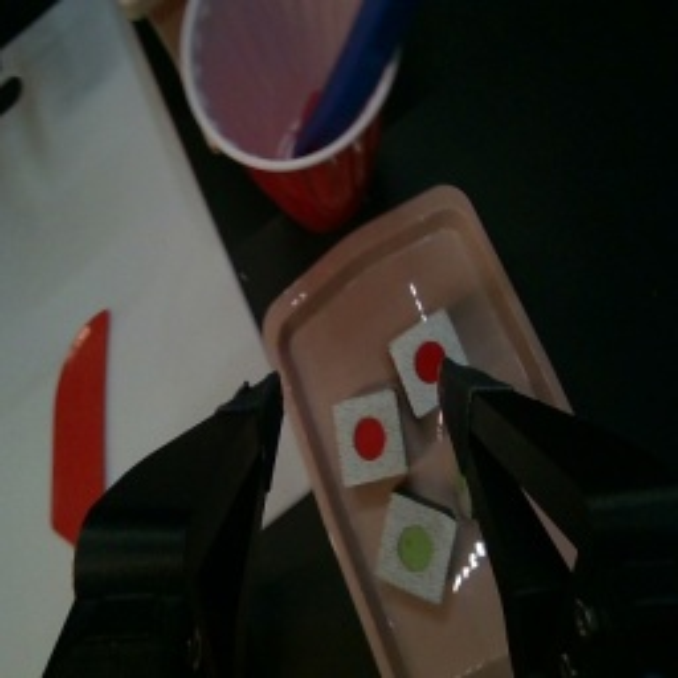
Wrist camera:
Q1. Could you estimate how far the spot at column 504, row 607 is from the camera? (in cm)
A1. 10.6cm

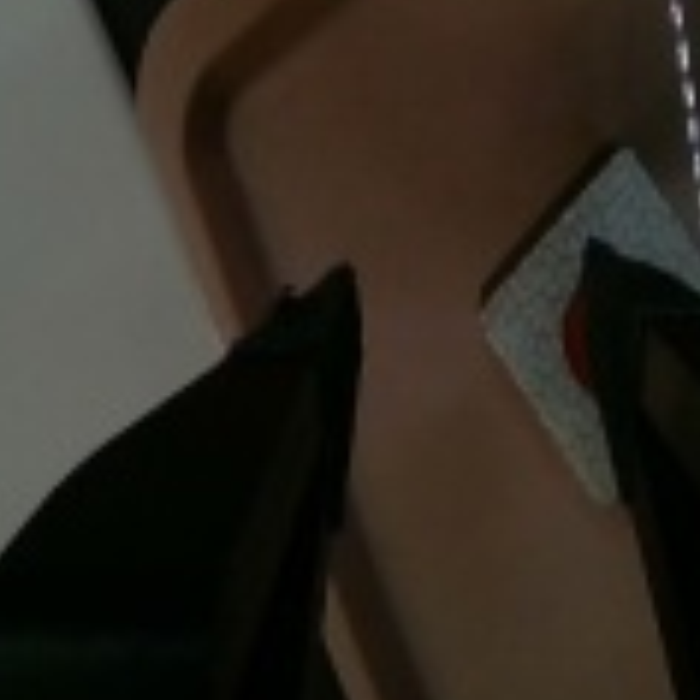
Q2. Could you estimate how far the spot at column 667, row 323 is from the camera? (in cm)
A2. 11.1cm

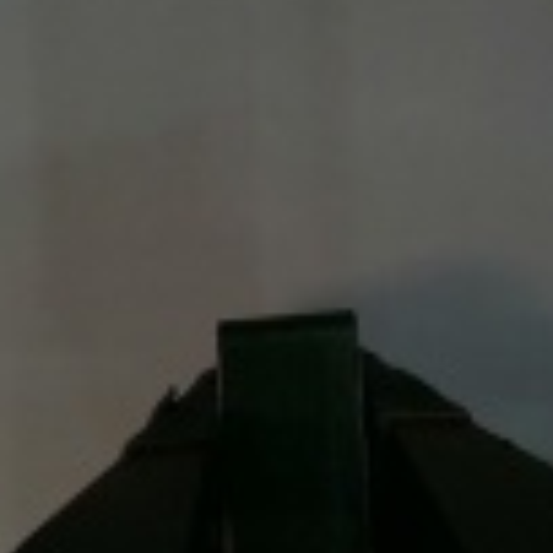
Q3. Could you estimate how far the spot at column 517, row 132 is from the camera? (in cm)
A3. 16.1cm

